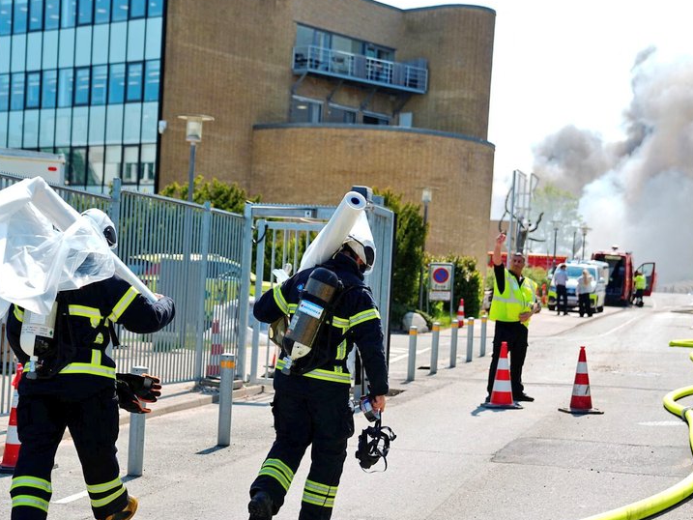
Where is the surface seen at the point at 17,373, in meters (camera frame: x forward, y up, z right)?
(7.61, -0.83, -2.40)

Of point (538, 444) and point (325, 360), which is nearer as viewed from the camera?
point (325, 360)

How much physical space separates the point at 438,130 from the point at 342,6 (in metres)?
7.05

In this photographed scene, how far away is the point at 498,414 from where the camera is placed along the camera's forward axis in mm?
11300

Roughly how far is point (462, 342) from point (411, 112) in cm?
2637

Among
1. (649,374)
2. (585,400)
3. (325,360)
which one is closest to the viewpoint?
(325,360)

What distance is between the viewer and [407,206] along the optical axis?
1104 inches

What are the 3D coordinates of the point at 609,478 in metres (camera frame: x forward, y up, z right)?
(7.76, -1.67, 2.01)

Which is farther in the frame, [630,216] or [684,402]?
[630,216]

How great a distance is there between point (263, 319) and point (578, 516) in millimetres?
2451

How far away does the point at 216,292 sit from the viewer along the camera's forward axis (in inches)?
515

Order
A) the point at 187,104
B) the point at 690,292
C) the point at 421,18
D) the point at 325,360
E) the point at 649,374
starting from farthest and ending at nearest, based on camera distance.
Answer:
the point at 690,292
the point at 421,18
the point at 187,104
the point at 649,374
the point at 325,360

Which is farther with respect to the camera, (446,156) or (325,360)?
(446,156)

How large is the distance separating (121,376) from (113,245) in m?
0.73

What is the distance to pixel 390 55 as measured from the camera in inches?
1877

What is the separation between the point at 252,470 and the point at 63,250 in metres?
3.30

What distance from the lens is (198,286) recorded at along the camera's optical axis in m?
12.8

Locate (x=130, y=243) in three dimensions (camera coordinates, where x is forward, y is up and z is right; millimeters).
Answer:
(11226, 183, -2334)

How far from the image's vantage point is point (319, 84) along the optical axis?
45432mm

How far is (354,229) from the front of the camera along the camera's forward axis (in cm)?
577

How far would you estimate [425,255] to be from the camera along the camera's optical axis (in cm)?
2995

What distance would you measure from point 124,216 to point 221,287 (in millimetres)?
2303

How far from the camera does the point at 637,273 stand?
157ft
